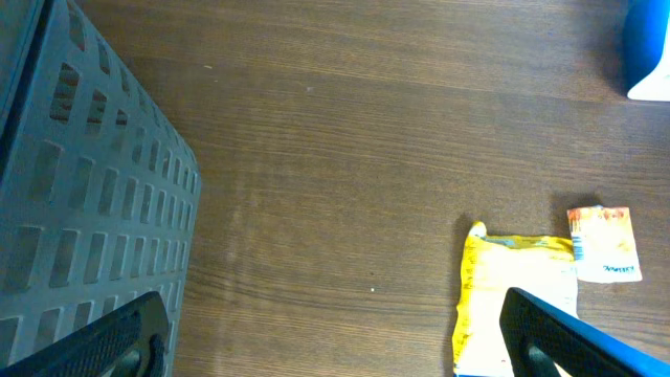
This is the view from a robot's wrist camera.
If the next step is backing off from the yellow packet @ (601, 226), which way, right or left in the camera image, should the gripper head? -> left
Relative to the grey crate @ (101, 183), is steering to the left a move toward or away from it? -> toward
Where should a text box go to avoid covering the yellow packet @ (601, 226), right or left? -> left
